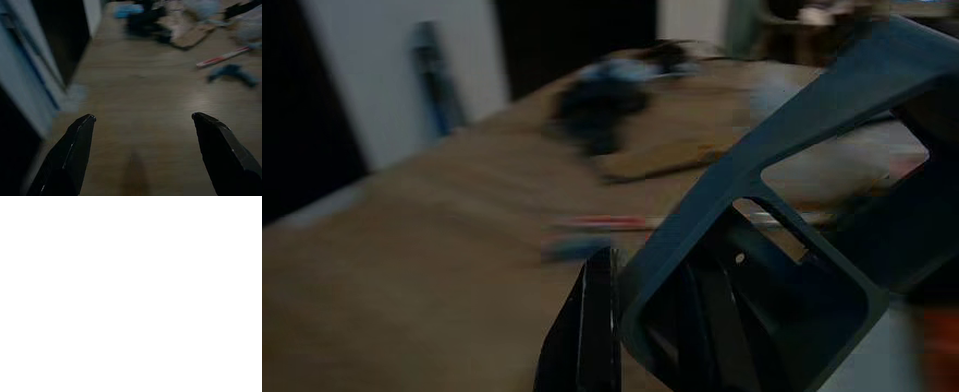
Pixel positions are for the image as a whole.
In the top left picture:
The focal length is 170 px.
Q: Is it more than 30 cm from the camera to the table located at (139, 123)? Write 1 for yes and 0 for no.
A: 0
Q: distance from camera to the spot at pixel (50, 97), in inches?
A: Close to 32.3 in.
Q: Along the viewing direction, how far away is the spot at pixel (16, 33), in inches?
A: About 23.4 in.
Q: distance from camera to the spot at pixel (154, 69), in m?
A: Looks like 0.288 m.
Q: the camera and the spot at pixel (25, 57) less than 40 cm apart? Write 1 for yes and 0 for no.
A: 0
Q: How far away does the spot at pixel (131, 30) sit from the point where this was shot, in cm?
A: That's 41.3 cm.
